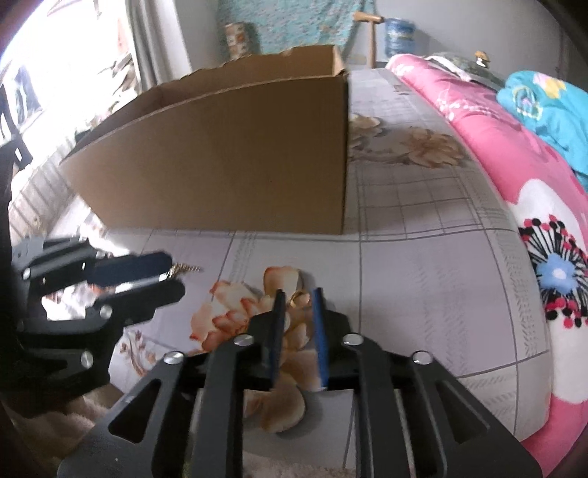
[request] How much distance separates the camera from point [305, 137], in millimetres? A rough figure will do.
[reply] about 101 millimetres
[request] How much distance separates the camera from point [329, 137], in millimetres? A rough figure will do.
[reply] about 100 millimetres
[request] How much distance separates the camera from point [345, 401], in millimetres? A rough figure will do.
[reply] about 97 millimetres
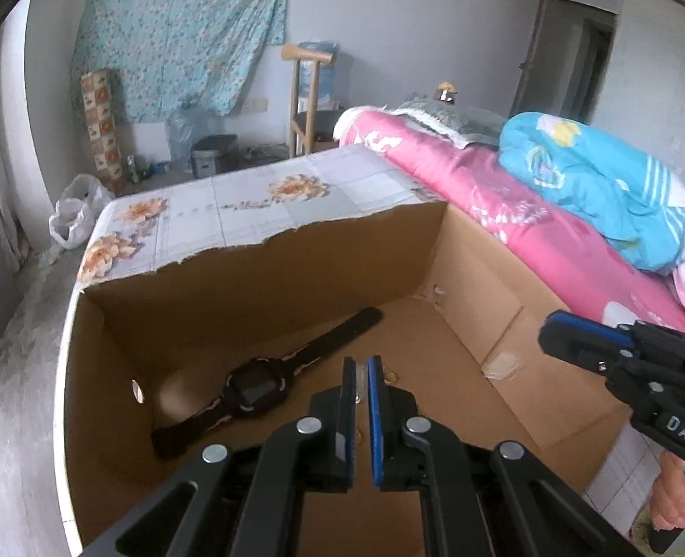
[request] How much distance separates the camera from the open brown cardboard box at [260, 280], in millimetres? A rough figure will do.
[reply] about 211 millimetres
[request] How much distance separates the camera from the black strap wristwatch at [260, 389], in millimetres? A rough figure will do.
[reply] about 212 millimetres
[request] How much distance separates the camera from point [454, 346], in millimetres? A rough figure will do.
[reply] about 269 millimetres
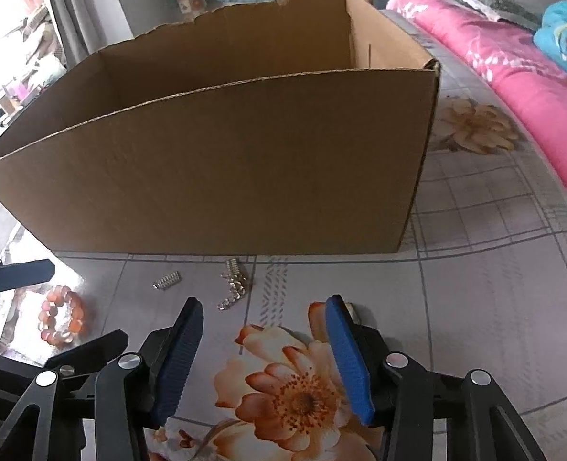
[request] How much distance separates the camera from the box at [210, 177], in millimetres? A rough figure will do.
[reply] about 124 millimetres
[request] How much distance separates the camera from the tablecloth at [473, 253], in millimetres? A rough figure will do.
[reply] about 151 millimetres
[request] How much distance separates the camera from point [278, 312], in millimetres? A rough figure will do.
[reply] about 158 millimetres
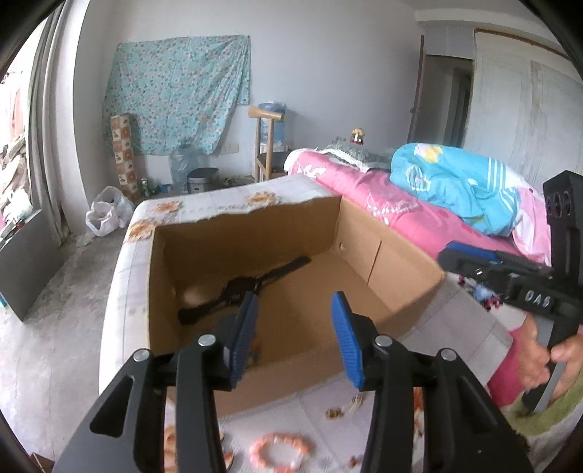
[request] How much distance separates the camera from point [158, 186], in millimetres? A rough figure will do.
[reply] about 1775 millimetres
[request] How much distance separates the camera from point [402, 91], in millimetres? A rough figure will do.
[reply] about 2119 millimetres
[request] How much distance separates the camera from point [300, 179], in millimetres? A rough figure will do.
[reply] about 734 millimetres
